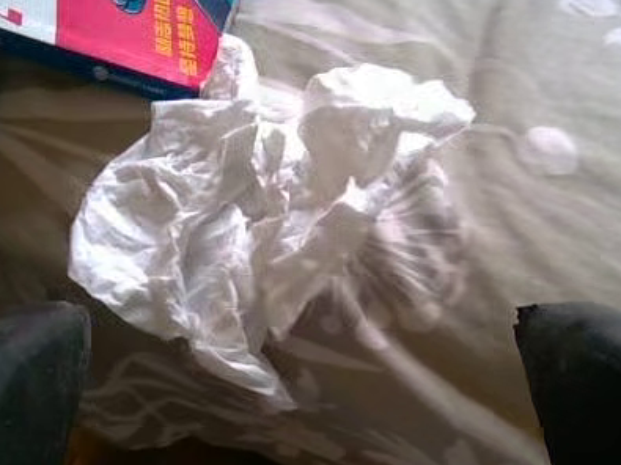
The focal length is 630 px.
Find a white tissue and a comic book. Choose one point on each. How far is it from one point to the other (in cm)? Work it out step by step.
White tissue: pixel (224, 222), depth ≈ 21.8 cm
Comic book: pixel (120, 3), depth ≈ 22.3 cm
Offset across the image ≈ 8.8 cm
Depth offset = 22.3 − 21.8 = 0.5 cm
Distance = √(offset across the image² + depth offset²) = √(8.8² + 0.5²) = 8.8 cm
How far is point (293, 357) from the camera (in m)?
0.23
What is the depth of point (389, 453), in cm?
24.8
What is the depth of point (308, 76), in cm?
23.3
